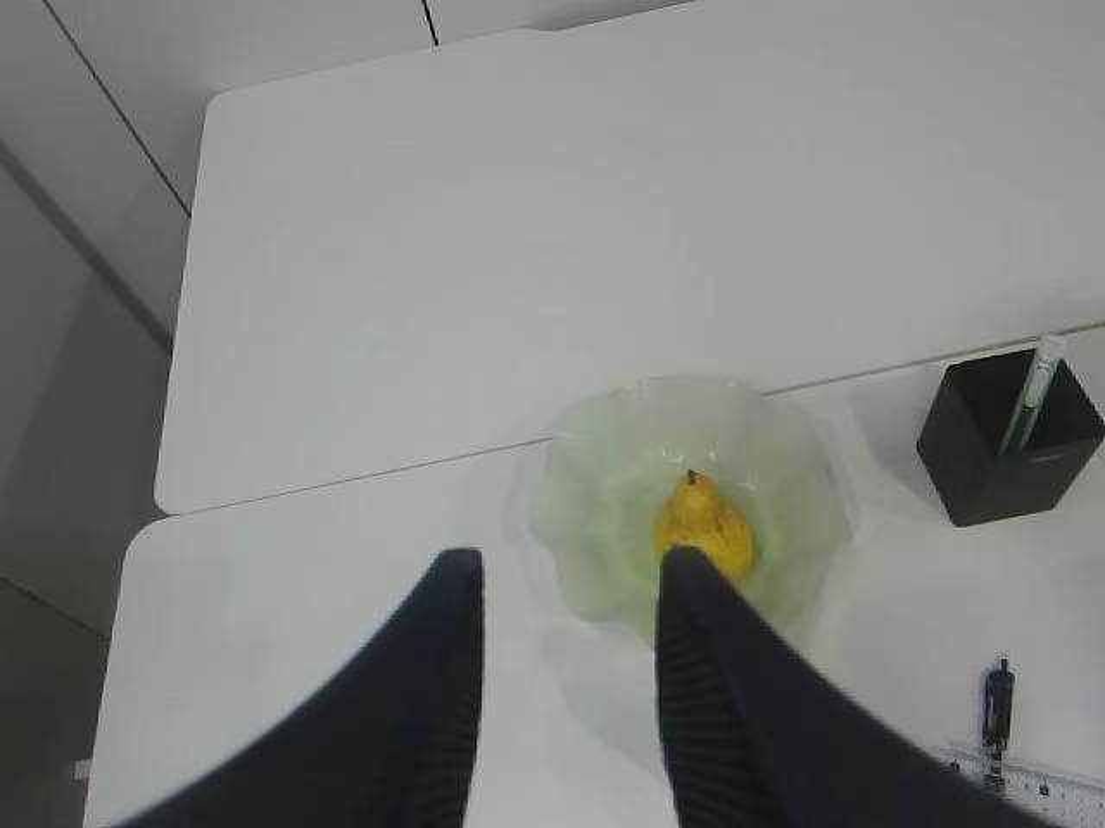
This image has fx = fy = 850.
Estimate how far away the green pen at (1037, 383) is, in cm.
56.7
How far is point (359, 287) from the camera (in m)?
0.850
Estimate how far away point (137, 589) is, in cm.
69.1
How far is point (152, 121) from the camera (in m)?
1.105
